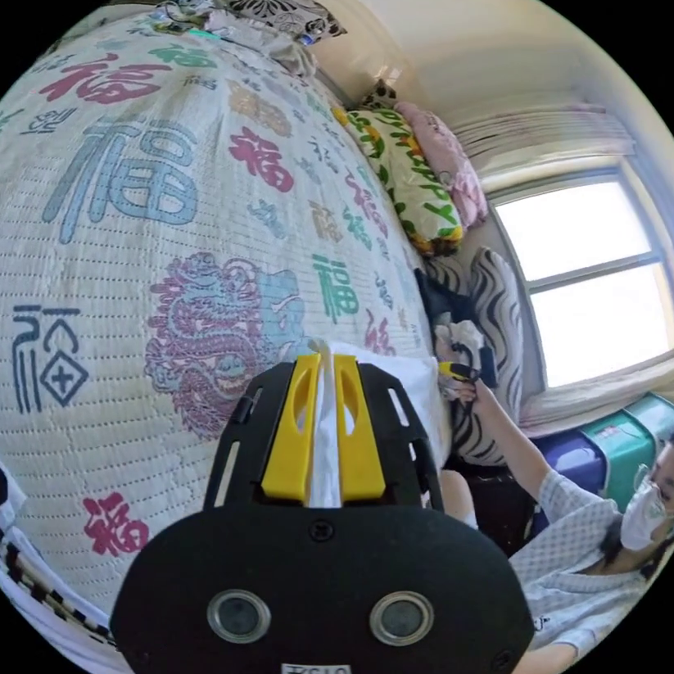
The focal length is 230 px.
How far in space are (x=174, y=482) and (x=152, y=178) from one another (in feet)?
0.834

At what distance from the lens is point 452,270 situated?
113.6cm

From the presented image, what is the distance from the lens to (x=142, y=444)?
0.353 feet

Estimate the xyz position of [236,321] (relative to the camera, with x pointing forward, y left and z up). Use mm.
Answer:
(195, 90, 15)

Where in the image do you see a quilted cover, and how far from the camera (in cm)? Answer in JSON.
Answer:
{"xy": [178, 219], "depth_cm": 16.2}

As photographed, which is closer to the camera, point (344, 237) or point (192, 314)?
point (192, 314)

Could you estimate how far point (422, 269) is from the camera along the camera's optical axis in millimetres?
1104

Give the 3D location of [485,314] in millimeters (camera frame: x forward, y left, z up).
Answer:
(914, -667, 107)

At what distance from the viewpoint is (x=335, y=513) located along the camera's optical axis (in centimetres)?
4.7

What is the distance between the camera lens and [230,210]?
0.216m

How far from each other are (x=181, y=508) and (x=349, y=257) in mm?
416

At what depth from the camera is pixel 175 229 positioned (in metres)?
0.159

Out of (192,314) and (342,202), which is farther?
(342,202)

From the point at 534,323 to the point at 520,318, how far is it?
36.4 centimetres

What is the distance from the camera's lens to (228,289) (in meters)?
0.195

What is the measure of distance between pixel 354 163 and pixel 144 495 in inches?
36.68

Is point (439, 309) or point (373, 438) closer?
point (373, 438)

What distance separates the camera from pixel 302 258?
29.8cm
